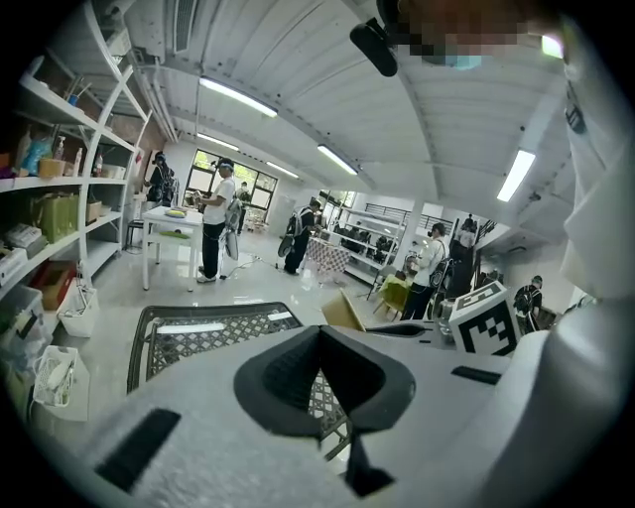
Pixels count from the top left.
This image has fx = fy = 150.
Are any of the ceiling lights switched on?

Yes, they are lit.

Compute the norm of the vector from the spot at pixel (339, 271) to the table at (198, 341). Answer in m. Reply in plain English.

The distance from the spot at pixel (339, 271) to the table at (198, 341) is 2.82 meters.

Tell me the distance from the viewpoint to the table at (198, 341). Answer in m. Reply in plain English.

Seen from the camera, the table at (198, 341) lies at a depth of 0.36 meters.

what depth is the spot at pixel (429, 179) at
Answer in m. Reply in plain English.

Measured from the camera, the spot at pixel (429, 179) is 2.56 meters away.

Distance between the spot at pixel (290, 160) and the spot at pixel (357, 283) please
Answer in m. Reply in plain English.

The spot at pixel (290, 160) and the spot at pixel (357, 283) sit about 4.03 meters from each other.

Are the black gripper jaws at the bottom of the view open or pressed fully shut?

Open

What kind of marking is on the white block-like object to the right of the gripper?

It has a black-and-white square marker pattern, like a fiducial tag.

